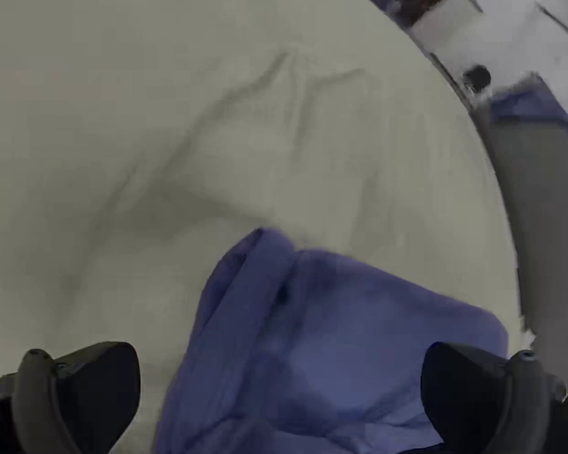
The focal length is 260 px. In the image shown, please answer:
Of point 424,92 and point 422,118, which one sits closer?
point 422,118

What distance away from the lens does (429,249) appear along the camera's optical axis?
28.5 cm

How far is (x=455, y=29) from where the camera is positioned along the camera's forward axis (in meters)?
4.370

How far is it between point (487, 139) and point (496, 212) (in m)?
0.636

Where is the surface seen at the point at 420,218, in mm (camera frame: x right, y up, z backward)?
(166, 9, -291)

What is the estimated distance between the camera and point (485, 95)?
190.54 inches

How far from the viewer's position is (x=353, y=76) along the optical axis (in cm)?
31.8

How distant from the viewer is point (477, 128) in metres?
1.075

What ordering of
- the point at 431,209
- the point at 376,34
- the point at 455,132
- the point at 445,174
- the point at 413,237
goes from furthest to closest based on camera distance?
the point at 455,132
the point at 376,34
the point at 445,174
the point at 431,209
the point at 413,237

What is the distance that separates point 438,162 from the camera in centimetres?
40.5

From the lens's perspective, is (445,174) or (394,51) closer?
(445,174)

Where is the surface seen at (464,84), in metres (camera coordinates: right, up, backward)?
(4.767, 3.674, -5.054)

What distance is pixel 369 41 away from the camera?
445 mm

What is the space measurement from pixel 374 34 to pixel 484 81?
272.13 inches

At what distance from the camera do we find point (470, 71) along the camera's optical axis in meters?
4.670

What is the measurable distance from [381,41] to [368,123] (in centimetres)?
41.6

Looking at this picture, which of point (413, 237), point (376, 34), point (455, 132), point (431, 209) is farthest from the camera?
point (455, 132)

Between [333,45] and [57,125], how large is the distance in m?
0.364

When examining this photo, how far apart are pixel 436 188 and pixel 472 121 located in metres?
1.097

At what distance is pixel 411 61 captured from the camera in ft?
2.070

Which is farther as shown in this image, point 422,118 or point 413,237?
point 422,118

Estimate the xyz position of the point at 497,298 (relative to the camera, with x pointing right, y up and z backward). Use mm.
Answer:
(487, -167, -452)

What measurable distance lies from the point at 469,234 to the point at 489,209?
30.9cm
